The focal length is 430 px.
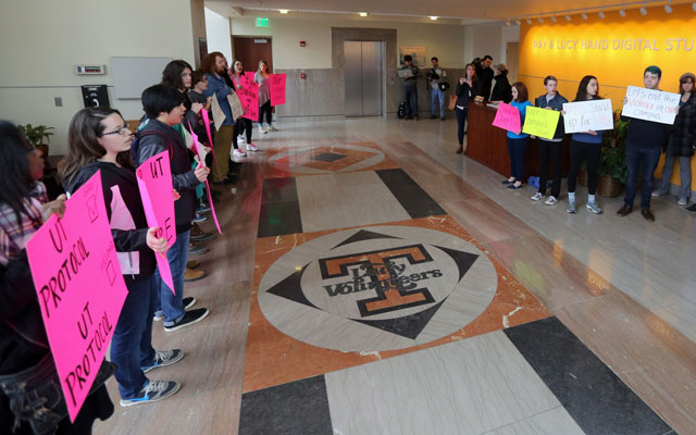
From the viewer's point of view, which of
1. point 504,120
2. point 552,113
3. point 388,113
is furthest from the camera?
point 388,113

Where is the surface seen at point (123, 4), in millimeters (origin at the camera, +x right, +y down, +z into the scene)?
(-2764, -2617, 5250)

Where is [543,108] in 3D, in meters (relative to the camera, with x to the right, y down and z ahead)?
(2.35, -1.32, 5.14)

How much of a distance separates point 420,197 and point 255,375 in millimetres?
3665

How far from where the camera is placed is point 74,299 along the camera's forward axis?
1392 millimetres

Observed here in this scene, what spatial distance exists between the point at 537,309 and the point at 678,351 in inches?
32.6

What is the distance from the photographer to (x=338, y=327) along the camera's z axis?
117 inches

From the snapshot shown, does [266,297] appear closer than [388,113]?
Yes

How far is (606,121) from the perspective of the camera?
456 centimetres

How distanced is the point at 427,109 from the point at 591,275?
409 inches

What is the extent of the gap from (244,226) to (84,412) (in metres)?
3.35

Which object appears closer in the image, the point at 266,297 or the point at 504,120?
the point at 266,297

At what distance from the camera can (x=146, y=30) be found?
5.42 metres

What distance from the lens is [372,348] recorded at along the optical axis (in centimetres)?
275

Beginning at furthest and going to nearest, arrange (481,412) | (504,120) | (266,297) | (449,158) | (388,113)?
(388,113) > (449,158) > (504,120) > (266,297) > (481,412)

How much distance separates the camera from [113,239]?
1.82 m

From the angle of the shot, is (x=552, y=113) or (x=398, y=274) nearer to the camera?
(x=398, y=274)

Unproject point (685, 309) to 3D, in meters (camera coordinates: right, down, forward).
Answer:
(2.45, 0.67, 3.09)

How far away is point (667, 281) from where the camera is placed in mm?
3477

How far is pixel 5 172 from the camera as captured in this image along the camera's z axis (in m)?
1.24

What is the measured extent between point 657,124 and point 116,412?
17.6ft

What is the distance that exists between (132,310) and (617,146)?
5.72 metres

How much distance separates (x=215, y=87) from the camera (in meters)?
6.07
